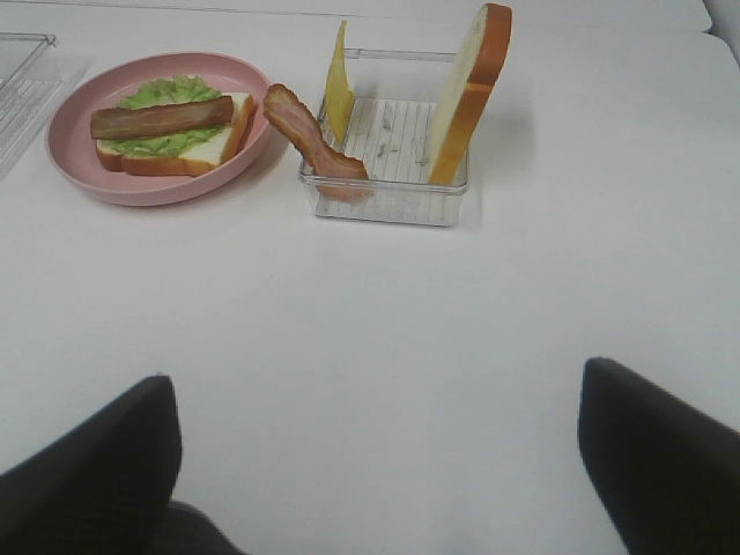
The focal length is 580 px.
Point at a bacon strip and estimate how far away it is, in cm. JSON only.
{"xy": [170, 118], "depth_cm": 51.3}
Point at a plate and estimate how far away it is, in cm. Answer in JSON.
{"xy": [71, 147], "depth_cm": 52.7}
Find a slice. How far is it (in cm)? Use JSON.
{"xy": [481, 54], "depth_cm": 40.4}
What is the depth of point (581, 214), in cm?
47.7
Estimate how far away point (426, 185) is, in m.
0.44
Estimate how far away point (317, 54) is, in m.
0.64
